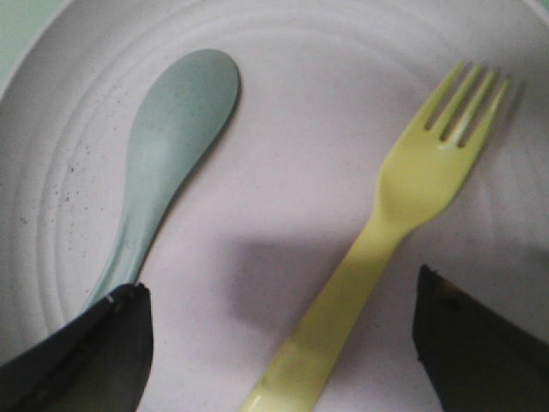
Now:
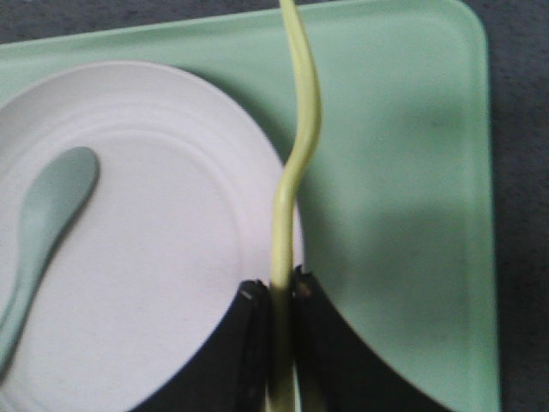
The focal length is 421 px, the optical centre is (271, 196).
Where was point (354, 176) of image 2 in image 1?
out of view
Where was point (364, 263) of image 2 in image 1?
out of view
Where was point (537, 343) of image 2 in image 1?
out of view
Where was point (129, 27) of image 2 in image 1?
out of view
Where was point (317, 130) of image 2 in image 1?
out of view
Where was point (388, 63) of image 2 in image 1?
out of view
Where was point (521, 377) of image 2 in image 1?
out of view
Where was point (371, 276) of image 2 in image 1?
out of view
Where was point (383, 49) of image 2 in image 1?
out of view
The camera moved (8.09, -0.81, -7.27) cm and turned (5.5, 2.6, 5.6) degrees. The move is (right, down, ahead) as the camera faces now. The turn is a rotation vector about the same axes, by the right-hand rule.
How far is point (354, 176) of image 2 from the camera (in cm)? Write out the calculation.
In image 1: out of view, so can't triangulate
Depth by eye ~ 21.6 cm
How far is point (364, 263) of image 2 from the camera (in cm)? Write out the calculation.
In image 1: out of view, so can't triangulate
Depth by eye ~ 20.8 cm
